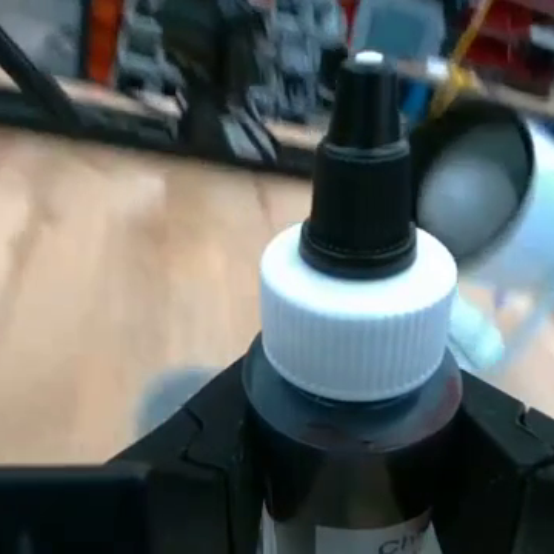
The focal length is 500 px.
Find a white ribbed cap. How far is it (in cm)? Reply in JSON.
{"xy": [353, 331], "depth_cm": 6.7}
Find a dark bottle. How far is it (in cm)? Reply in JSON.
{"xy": [353, 376], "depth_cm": 7.0}
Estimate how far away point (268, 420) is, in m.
0.075
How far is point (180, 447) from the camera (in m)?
0.063
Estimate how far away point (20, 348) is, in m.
0.280
